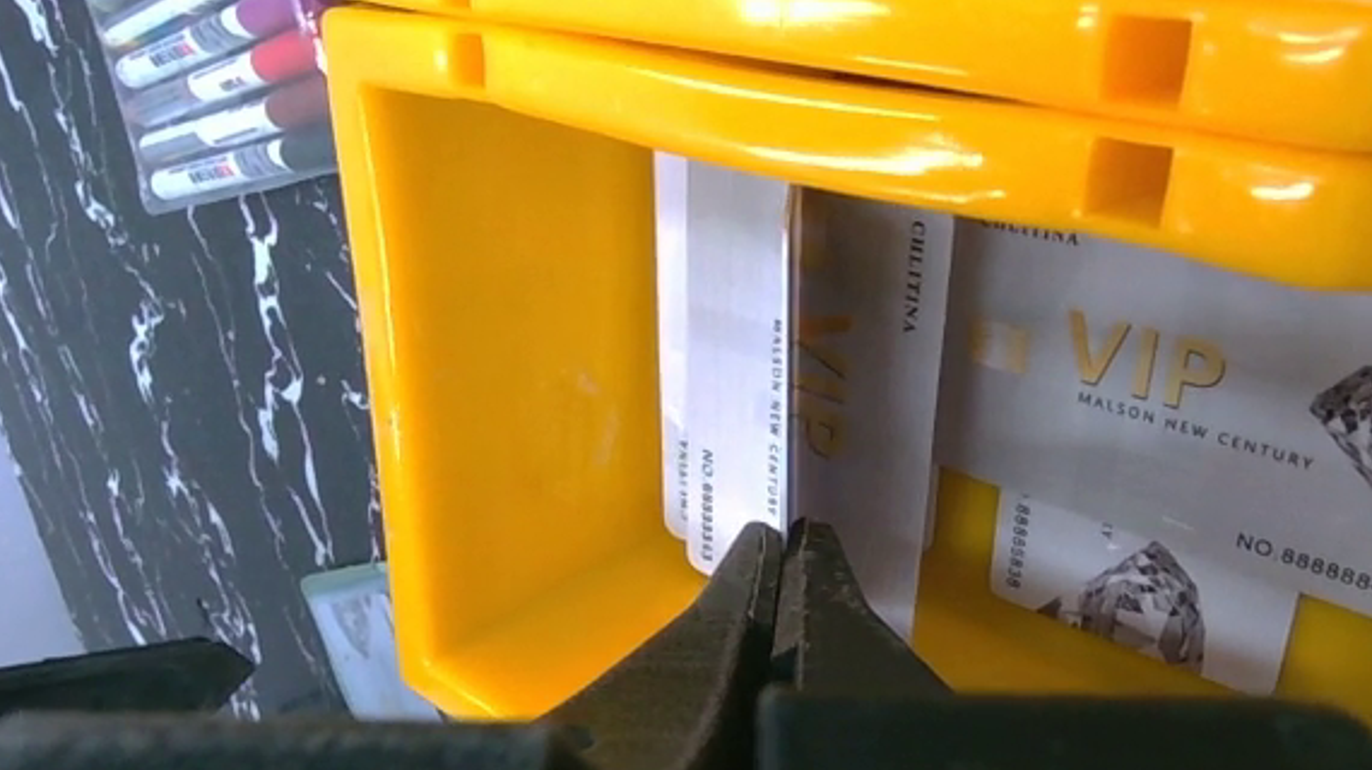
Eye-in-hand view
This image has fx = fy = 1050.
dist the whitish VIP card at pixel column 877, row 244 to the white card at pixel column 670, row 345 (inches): 2
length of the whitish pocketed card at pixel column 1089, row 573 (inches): 2
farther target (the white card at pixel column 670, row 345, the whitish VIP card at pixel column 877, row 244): white card
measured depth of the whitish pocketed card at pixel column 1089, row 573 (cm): 19
